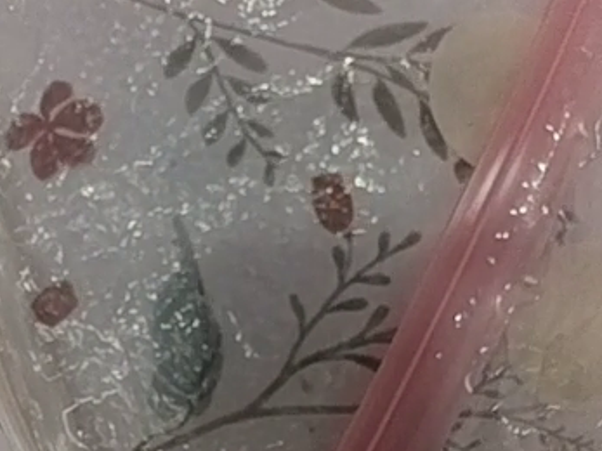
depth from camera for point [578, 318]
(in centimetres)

Approx. 9.3 cm

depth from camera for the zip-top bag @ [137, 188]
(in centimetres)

Approx. 9.3 cm

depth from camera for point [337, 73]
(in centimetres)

Approx. 9.4 cm

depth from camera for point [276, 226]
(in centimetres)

Approx. 9.3 cm

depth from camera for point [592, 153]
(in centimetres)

Approx. 9.4 cm

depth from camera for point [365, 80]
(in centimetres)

Approx. 9.4 cm

